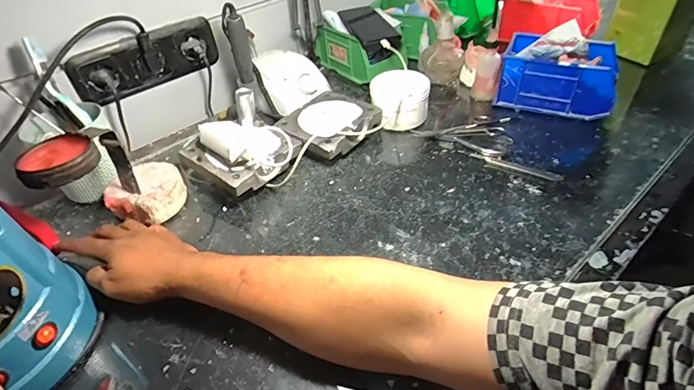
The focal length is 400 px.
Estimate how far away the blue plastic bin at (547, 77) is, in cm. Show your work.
Edge pixels: (501, 67), (617, 83)
Physical size ≈ 18.1 cm
Apparent size = √((617 − 501)² + (83 − 67)²) = 117 px
Distance from the camera = focal length × physical size ÷ apparent size = 400 × 18.1 ÷ 117 = 61.9 cm
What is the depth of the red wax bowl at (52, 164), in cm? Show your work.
Edge pixels: (17, 178), (95, 144)
Physical size ≈ 8.9 cm
Apparent size = √((95 − 17)² + (178 − 144)²) = 85 px
Distance from the camera = focal length × physical size ÷ apparent size = 400 × 8.9 ÷ 85 = 41.9 cm
